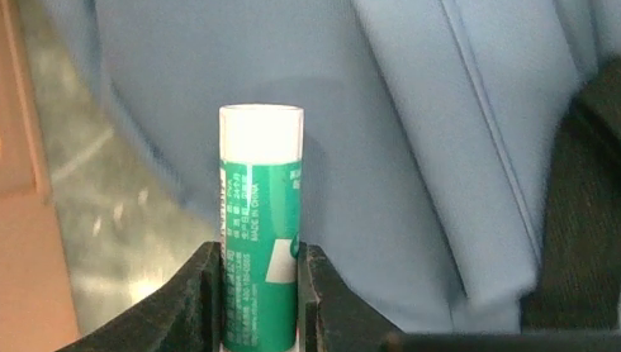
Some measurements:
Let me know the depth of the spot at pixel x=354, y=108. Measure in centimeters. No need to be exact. 14 centimeters
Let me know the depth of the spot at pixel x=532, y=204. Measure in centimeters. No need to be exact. 13 centimeters
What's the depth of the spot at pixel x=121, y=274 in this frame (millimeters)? 181 millimeters
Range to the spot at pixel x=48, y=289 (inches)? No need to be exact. 7 inches
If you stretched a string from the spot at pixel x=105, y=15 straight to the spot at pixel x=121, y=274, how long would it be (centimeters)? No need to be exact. 9 centimeters
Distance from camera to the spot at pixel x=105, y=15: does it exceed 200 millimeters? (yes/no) no
